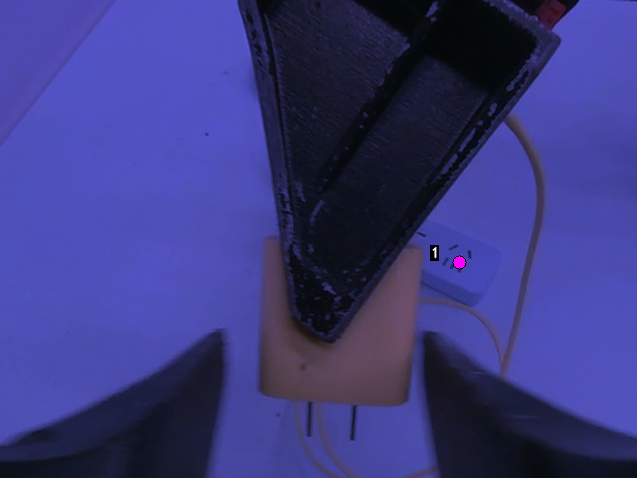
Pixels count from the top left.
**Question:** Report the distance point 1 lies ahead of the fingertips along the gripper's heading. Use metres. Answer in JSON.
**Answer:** {"estimate_m": 0.181}

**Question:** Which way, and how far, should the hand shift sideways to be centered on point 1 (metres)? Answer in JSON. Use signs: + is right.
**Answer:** {"right_m": 0.104}

